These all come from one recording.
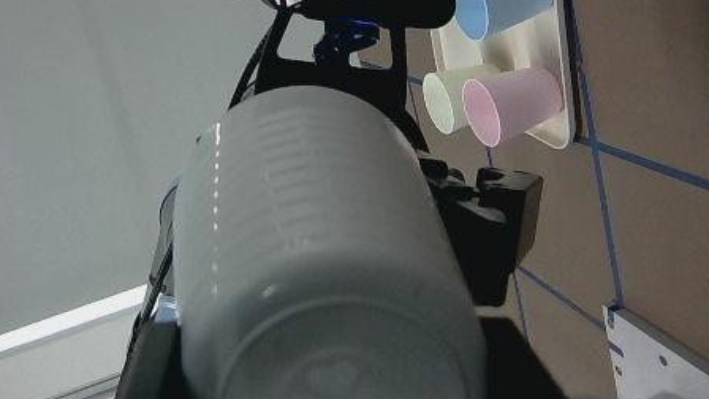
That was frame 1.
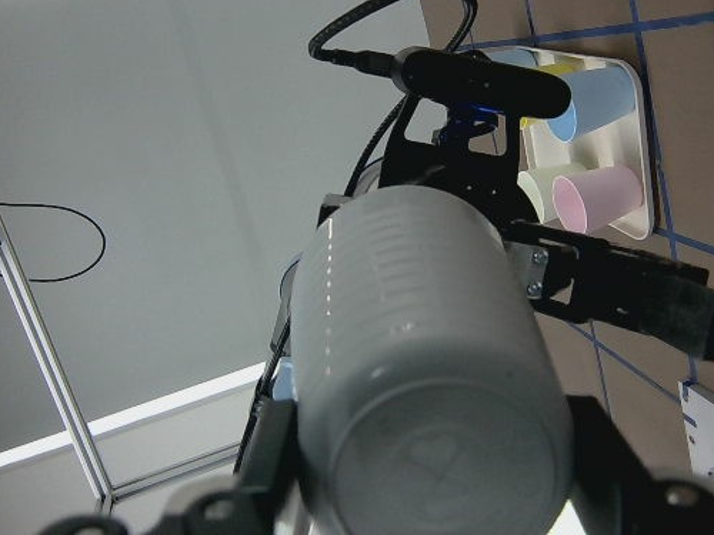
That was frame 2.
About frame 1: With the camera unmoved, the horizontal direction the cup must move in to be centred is left.
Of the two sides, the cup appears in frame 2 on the right.
